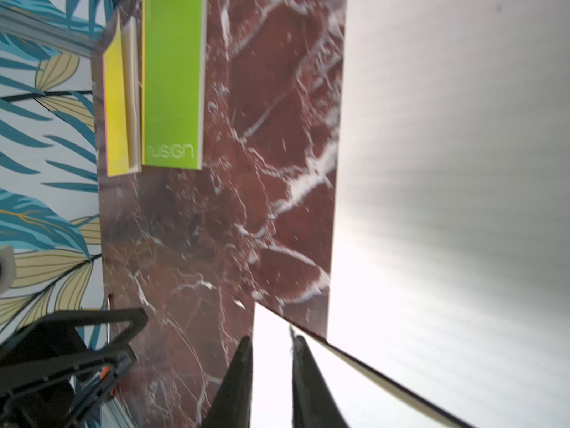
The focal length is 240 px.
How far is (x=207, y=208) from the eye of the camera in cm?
25.5

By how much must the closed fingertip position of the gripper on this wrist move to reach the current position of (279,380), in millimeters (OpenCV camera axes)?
(0, 80, 107)

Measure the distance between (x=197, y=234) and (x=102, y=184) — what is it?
372mm

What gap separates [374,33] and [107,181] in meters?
0.527

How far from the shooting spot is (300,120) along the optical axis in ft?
0.577

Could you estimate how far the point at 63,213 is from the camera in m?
0.511

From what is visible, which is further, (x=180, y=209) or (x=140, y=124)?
(x=140, y=124)

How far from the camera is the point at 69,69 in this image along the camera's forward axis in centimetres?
51.4

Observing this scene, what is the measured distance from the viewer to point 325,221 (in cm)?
16.8

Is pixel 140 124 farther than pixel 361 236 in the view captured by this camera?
Yes

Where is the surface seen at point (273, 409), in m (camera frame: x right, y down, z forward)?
(-0.011, 0.157, 0.209)

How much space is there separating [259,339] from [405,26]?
23.1cm

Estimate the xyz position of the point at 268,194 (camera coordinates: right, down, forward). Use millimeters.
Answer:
(-14, -15, 200)

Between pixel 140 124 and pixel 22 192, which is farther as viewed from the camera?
pixel 22 192

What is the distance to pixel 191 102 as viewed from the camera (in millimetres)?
260

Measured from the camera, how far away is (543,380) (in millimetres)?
108

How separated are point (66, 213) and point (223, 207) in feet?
1.694

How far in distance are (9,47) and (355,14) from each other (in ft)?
2.261

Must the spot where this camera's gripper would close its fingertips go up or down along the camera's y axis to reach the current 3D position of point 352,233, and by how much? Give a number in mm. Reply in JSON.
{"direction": "up", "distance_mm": 38}

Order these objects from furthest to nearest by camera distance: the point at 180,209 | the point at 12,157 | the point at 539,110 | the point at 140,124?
the point at 12,157 > the point at 140,124 > the point at 180,209 > the point at 539,110

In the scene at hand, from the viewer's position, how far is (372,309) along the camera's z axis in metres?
0.151

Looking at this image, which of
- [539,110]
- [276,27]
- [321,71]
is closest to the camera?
[539,110]

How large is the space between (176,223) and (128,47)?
0.280 m

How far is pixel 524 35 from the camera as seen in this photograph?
0.104 metres

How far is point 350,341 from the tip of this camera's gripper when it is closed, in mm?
85

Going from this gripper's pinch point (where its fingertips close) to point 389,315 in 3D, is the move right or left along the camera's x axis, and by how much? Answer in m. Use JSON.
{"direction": "right", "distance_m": 0.066}

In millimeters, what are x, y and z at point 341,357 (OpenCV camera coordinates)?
(38, 90, 165)
